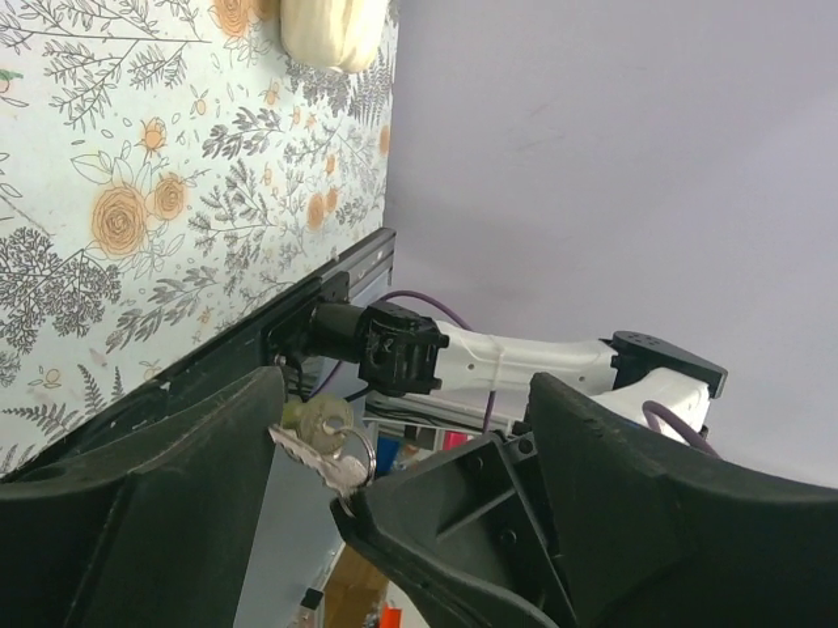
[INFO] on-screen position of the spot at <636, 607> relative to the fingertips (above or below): below
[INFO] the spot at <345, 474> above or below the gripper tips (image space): below
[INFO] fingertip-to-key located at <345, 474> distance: 0.031 m
